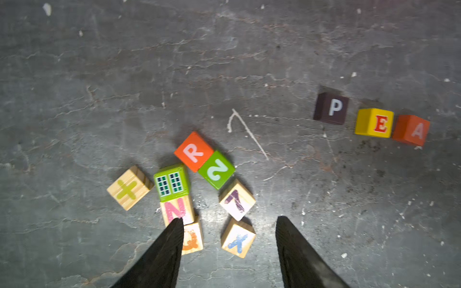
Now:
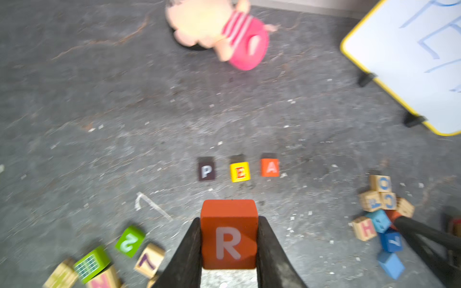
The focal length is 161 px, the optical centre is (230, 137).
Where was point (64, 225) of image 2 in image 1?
[132, 121]
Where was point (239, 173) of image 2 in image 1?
[379, 124]
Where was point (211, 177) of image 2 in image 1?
[339, 118]
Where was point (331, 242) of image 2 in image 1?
[441, 243]
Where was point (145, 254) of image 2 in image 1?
[235, 191]
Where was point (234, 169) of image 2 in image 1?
[374, 116]
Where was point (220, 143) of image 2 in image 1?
[353, 75]
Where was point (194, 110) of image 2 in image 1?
[333, 9]
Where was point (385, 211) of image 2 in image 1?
out of view
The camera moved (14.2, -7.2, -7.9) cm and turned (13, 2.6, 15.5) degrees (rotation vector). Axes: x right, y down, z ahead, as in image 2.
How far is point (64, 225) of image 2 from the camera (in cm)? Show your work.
Match in image 1: (132, 121)
Lens distortion: small, but non-square pixels can throw off triangulation
Estimated depth: about 24.0 cm
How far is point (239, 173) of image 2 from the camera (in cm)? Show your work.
Match in image 1: (379, 124)
Lens distortion: small
Corrected for the turn = (379, 124) rotated by (-13, -2.6, -15.5) degrees = (360, 124)
Shift in x = 360 - 239 = 121 px
Pixels from centre = 360 - 230 = 130 px
Depth = (focal length * move right - pixels from centre * move ahead) / shift = (161 * 14.2 - 130 * (-7.9)) / 121 = (2286.2 - (-1027)) / 121 = 3313.2 / 121 = 27.4 cm
